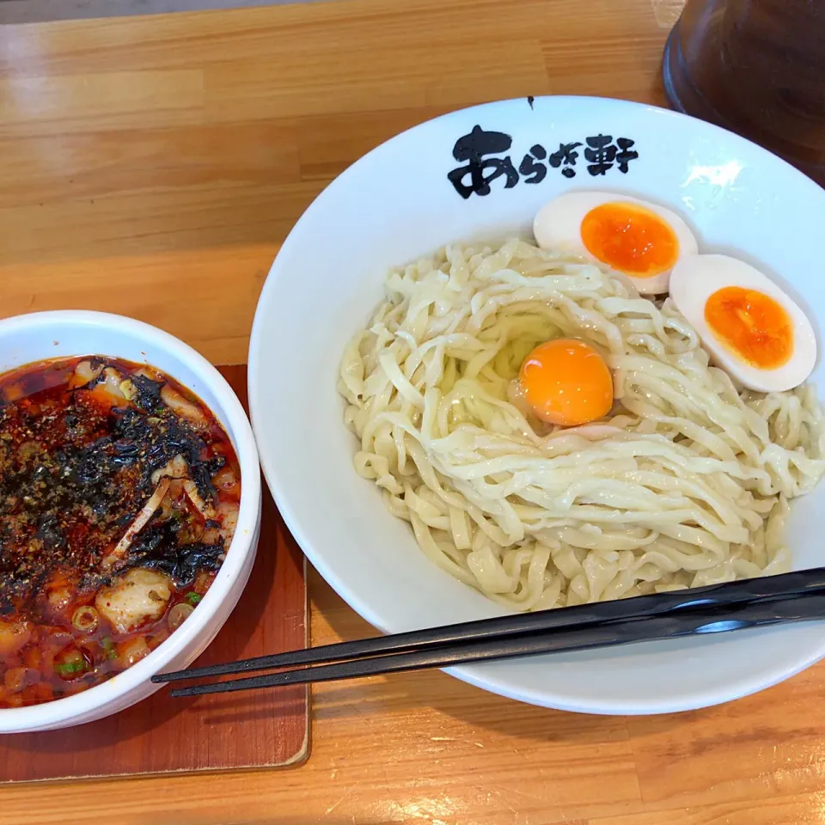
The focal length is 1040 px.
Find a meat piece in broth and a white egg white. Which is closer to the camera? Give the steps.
Meat piece in broth: pixel (134, 599), depth ≈ 29.4 cm
White egg white: pixel (569, 230), depth ≈ 36.8 cm
Compare the depths: 29.4 < 36.8
Answer: meat piece in broth
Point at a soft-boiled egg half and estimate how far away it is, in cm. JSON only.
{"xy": [617, 235], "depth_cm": 36.8}
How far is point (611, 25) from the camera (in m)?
0.44
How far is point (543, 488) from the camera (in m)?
0.33
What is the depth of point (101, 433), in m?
0.32
